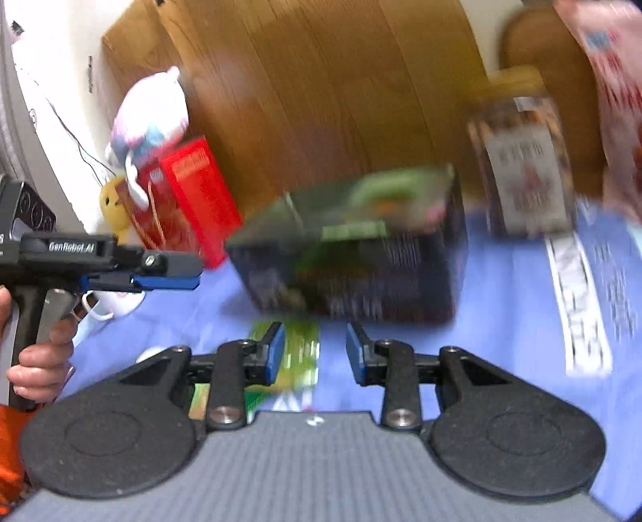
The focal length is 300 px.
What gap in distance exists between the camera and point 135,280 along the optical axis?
170 millimetres

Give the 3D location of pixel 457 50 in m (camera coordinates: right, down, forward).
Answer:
(0.159, -0.228, 0.242)

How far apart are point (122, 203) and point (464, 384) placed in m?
0.605

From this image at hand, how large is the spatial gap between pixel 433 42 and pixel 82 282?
39.8cm

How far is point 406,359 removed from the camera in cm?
8.4

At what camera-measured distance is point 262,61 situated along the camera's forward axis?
343mm

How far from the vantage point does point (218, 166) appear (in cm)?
49.6

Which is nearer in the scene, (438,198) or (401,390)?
(401,390)

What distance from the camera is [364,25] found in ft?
0.866

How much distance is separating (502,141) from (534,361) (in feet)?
0.597

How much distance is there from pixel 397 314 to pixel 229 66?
0.405 meters

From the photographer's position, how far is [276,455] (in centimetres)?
4.2

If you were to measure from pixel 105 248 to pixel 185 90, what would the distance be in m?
0.410

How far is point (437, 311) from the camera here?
7.84 inches

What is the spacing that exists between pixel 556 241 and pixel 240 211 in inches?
19.15

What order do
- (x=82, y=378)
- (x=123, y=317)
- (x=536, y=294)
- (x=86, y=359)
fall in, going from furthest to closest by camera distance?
(x=123, y=317)
(x=86, y=359)
(x=82, y=378)
(x=536, y=294)

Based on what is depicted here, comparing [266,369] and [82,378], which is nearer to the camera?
[266,369]

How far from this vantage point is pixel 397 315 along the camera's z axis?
21.9 centimetres

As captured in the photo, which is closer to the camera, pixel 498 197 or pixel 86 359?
pixel 498 197

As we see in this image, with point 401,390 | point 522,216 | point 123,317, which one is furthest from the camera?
point 123,317

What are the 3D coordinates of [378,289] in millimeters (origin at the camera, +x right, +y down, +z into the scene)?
(49, 24, 216)

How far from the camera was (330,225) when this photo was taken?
8.57 inches

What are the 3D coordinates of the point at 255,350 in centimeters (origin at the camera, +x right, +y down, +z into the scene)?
(-2.0, 3.2, 9.9)
